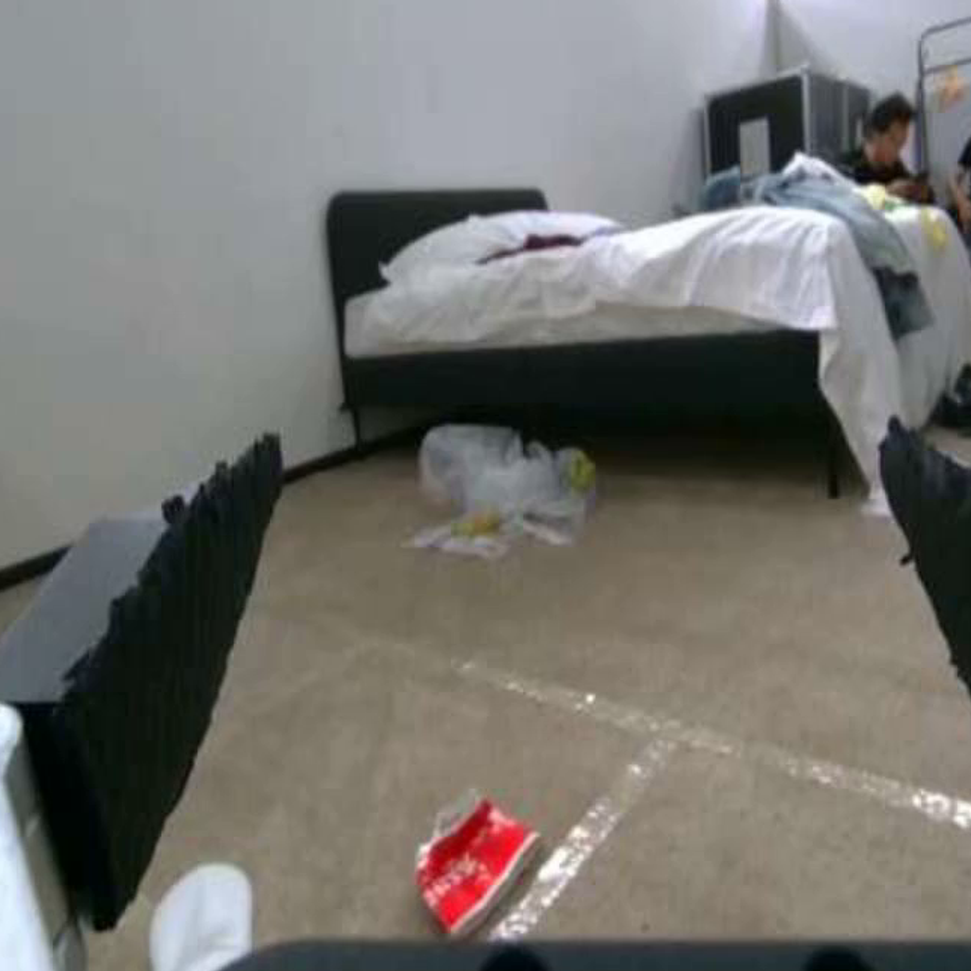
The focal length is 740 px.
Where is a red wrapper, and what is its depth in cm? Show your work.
Location: (475, 863)
Edge pixels: (431, 917), (502, 810)
Apparent span = sqrt((502 - 431)**2 + (917 - 810)**2) = 128 px
Physical span ~ 14.7 cm
Distance from the camera = focal length * physical span / apparent span = 740 * 14.7 / 128 = 85.0 cm
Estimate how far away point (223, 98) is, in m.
2.653
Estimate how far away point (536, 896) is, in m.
0.828
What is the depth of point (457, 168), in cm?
357.3
